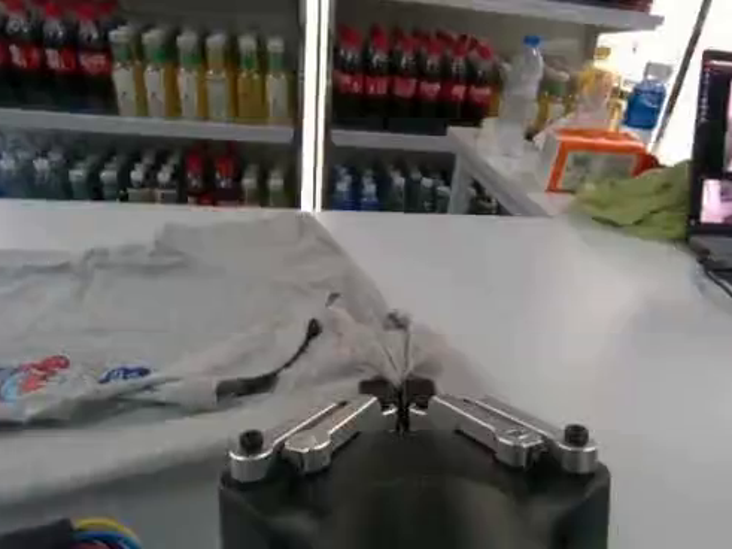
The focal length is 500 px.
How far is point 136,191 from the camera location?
4.289 ft

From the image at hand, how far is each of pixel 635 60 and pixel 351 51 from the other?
1055 millimetres

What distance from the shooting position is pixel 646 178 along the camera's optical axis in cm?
67.1

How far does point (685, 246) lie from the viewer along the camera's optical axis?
649 millimetres

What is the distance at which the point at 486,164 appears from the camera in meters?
0.950

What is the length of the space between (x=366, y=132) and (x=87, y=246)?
92.4 cm

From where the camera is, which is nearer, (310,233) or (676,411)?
(676,411)

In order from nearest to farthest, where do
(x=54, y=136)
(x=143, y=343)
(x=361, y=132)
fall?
(x=143, y=343) < (x=361, y=132) < (x=54, y=136)

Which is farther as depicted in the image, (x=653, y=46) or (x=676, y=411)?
(x=653, y=46)

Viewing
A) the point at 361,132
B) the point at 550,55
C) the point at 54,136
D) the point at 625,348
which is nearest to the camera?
the point at 625,348

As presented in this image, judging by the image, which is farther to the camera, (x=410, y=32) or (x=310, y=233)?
(x=410, y=32)

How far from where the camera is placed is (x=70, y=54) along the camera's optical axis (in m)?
1.174

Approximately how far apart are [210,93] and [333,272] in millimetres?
958

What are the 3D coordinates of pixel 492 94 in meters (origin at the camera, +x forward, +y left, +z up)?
(1.330, -0.345, 0.486)

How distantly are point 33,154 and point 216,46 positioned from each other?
57.4 centimetres

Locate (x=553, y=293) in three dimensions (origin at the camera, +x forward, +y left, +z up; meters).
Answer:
(0.498, -0.193, -0.019)

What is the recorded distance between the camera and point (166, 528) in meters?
0.240

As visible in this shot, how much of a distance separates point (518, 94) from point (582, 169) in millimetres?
244

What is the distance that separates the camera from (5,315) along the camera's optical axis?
1.275 ft

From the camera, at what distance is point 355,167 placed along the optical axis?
1.535 m

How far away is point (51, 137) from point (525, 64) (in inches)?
50.80

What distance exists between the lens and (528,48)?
35.68 inches

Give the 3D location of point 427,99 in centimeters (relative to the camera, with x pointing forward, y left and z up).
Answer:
(130.8, -16.3, 46.3)
